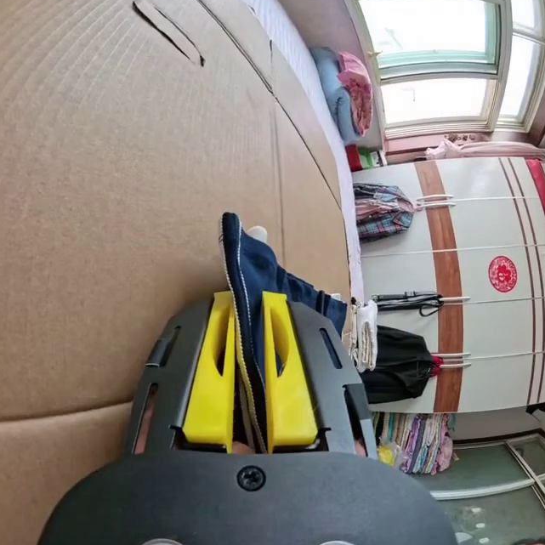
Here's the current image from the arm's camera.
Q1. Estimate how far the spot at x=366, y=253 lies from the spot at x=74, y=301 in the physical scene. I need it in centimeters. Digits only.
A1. 343.1

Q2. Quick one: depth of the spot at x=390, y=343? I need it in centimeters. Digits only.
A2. 257.6

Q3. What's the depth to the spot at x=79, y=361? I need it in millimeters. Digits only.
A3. 95

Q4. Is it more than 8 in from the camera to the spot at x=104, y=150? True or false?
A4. False

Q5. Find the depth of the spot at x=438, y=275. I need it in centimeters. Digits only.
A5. 276.8

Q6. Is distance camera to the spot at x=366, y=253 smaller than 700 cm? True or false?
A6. True

